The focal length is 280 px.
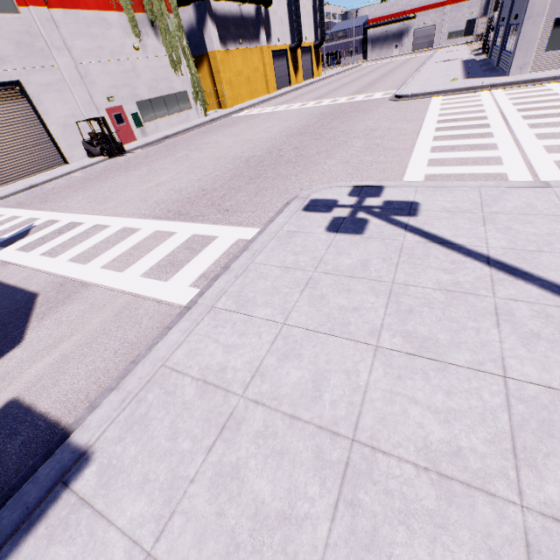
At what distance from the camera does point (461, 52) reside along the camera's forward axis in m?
40.1

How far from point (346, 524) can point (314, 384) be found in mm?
1210

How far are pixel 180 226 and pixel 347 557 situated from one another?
7576mm

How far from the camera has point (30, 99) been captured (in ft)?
51.9

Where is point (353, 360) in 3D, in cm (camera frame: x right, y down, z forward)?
(87, 95, 328)

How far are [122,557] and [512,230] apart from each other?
6.53 m

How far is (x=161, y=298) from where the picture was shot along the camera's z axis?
5293 mm

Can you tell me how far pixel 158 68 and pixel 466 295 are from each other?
28259 mm

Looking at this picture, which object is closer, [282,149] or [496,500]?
[496,500]

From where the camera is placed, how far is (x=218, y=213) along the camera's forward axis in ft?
26.8

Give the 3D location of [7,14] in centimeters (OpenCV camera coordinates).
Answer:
(-1415, -1379, 1454)

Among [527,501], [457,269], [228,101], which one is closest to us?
[527,501]

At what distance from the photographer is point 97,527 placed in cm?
240

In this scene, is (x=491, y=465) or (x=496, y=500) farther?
(x=491, y=465)

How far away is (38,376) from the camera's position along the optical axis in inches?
167

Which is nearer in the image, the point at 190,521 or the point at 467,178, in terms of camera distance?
the point at 190,521

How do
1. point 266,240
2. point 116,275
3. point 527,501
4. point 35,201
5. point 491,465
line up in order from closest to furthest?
point 527,501 < point 491,465 < point 266,240 < point 116,275 < point 35,201

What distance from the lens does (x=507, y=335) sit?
3.20 meters

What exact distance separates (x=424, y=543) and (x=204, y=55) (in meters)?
37.5

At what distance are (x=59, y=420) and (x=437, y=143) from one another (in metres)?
12.6

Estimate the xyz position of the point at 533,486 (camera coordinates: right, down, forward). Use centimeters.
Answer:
(195, 159, 216)

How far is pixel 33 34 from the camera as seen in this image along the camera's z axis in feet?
51.1

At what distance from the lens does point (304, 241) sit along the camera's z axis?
559 centimetres
